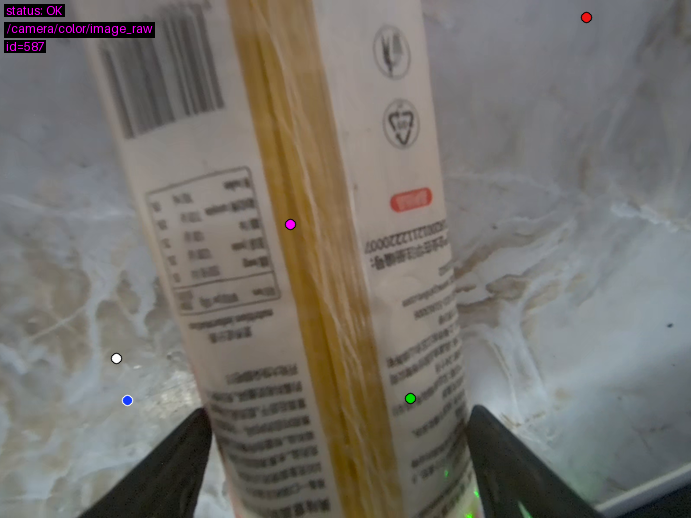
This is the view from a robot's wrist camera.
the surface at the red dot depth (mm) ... 99
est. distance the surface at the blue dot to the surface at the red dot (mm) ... 200
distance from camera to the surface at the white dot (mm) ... 97
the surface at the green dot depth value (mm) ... 80
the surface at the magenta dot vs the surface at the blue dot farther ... surface at the blue dot
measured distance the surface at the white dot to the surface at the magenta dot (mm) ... 81
